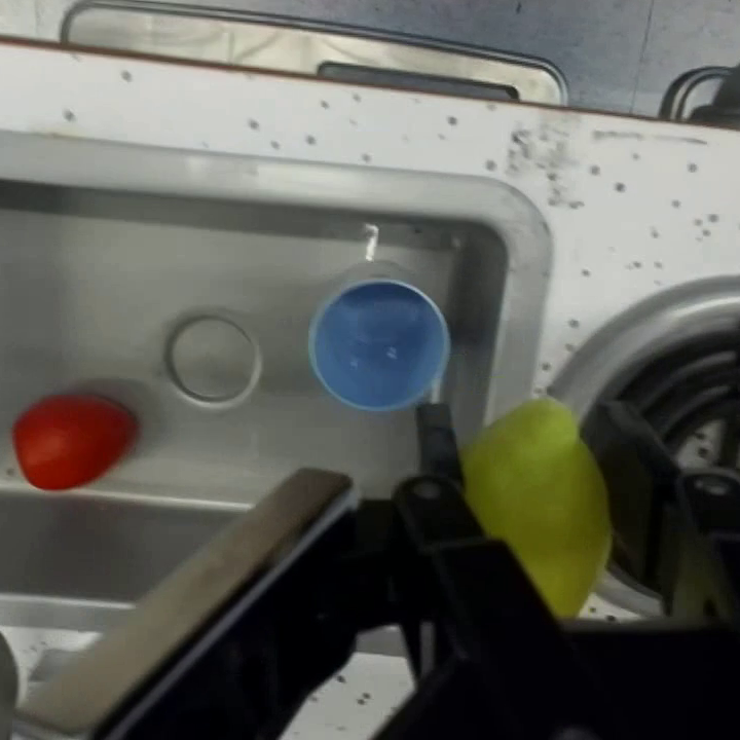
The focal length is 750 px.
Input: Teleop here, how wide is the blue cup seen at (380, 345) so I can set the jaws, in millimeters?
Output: around 50mm
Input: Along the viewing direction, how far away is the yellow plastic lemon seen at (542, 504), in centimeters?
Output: around 14.4cm
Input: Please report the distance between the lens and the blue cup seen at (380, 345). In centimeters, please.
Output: around 26.7cm
